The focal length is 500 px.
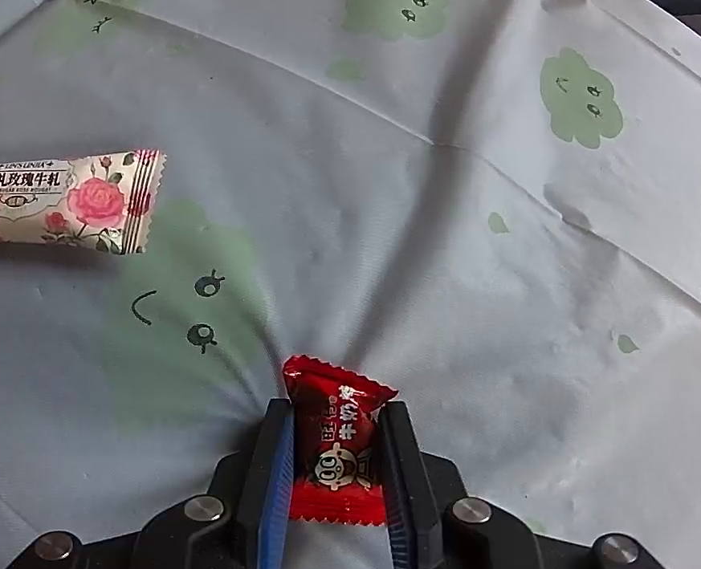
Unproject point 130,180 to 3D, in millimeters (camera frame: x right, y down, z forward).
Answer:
(-63, -30, 130)

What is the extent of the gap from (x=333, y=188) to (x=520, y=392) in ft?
0.28

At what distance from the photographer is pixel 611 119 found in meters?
0.19

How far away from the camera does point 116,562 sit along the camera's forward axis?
2.59 inches

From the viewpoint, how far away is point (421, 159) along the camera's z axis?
0.534 feet

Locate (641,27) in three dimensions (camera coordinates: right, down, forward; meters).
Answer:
(0.181, -0.158, 0.236)

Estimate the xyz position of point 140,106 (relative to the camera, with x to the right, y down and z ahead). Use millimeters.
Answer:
(-73, -62, 153)

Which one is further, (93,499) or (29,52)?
(29,52)

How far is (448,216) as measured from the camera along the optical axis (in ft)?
0.51

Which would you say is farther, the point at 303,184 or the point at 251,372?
the point at 303,184

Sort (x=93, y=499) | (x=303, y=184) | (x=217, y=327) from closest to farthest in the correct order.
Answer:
(x=93, y=499)
(x=217, y=327)
(x=303, y=184)

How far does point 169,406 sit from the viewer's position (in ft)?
0.39

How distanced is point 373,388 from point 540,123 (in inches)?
5.17

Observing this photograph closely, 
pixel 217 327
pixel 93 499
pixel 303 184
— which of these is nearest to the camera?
pixel 93 499

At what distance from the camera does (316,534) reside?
0.360 feet

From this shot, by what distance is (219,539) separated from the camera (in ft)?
0.24

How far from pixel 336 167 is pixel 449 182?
3.8 cm

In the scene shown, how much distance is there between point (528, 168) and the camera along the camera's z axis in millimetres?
170

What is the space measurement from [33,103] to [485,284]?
17.2 cm

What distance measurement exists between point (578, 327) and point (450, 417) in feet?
0.18

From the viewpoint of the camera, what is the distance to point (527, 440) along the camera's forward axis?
0.13 m

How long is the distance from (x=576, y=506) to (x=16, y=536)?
0.15 meters

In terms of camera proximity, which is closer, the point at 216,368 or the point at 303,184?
the point at 216,368
